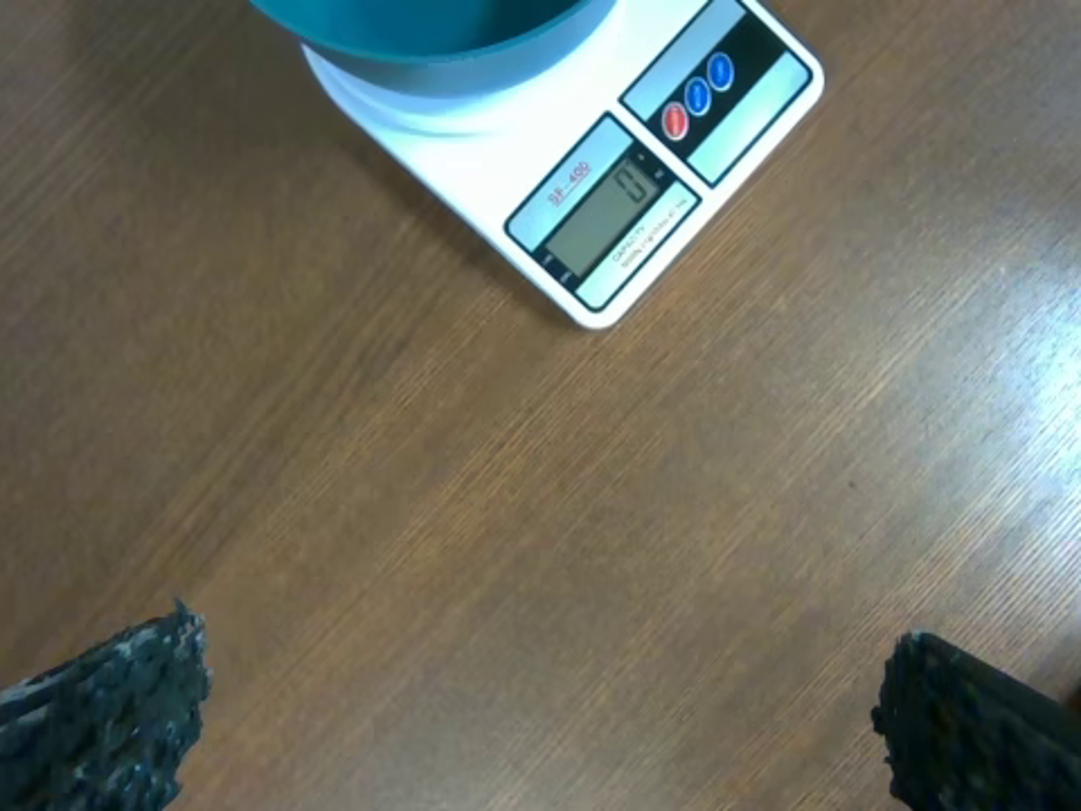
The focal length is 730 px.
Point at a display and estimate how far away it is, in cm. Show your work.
Position in the image: (627, 190)
Opposite edges: (561, 263), (643, 173)
Size in pixels = √((643 − 561)² + (263 − 173)²) = 122 px
Physical size ≈ 5.2 cm
Distance = focal length × physical size ÷ size in pixels = 730 × 5.2 ÷ 122 = 31.1 cm
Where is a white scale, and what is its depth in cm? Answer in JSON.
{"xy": [586, 161], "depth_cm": 30.9}
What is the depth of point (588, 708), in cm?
31.6
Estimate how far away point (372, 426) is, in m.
0.327
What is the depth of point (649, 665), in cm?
31.6
